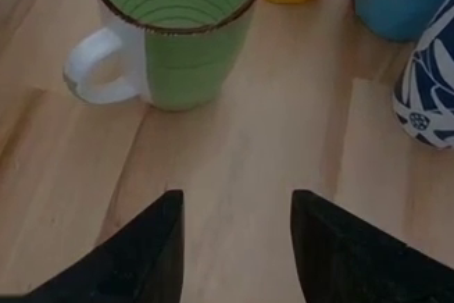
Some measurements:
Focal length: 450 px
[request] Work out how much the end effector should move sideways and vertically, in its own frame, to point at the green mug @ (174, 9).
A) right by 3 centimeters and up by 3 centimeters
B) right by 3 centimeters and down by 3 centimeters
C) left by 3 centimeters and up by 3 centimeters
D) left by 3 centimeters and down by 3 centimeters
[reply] C) left by 3 centimeters and up by 3 centimeters
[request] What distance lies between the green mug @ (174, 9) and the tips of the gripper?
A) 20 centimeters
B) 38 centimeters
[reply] A) 20 centimeters
